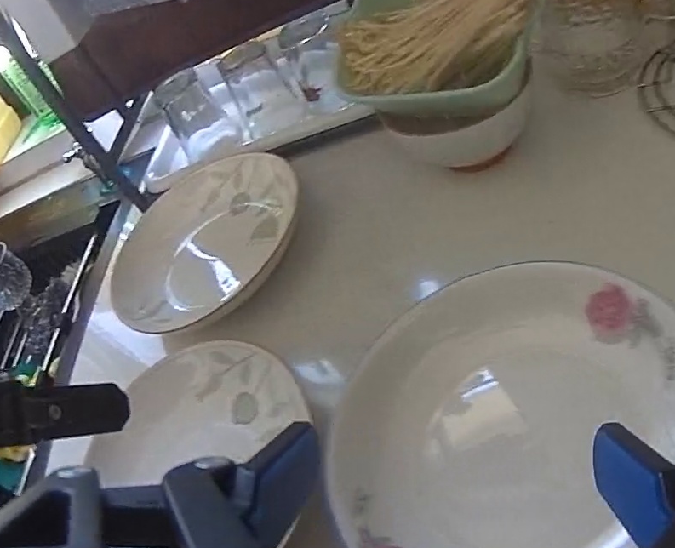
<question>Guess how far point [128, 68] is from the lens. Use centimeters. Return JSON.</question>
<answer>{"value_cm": 58.8}</answer>
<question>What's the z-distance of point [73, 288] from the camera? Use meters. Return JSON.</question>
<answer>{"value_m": 0.635}</answer>
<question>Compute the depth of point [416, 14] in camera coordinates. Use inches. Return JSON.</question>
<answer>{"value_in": 14.9}</answer>
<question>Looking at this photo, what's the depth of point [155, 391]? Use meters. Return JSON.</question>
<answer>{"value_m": 0.421}</answer>
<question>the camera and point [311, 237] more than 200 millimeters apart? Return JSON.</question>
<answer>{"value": true}</answer>
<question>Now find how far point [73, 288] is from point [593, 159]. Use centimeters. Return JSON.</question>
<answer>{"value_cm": 52.9}</answer>
